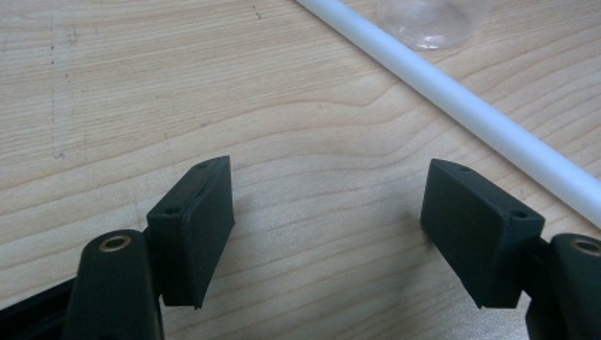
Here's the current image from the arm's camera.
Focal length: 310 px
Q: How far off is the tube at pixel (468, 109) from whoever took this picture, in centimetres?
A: ~11.9 cm.
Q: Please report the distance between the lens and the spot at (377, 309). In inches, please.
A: ~3.6 in.
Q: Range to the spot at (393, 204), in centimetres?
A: ~10.7 cm.
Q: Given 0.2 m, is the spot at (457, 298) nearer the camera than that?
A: Yes.
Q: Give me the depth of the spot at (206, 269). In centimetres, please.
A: ~7.1 cm.
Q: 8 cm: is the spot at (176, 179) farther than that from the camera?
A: Yes.
